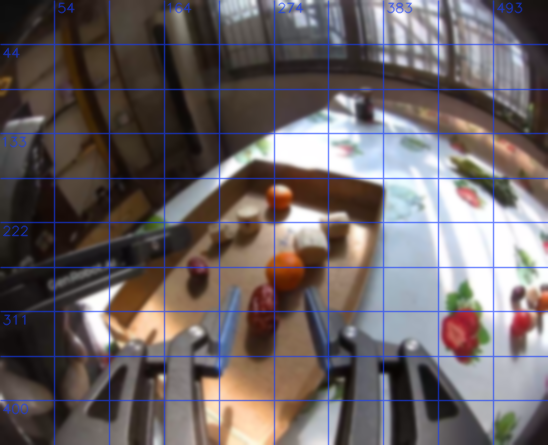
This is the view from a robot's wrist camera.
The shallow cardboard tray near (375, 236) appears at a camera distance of 0.184 m.
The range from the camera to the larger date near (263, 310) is 0.159 m.
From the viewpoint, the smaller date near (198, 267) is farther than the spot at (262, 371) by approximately 0.066 m.
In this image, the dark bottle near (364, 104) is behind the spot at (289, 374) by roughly 0.325 m.
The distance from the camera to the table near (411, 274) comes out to 0.183 m.
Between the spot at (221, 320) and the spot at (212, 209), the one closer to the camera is the spot at (221, 320).
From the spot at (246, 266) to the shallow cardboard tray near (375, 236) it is 0.137 m.
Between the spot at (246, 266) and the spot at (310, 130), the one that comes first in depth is the spot at (246, 266).
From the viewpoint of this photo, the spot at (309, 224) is 0.251 m away.
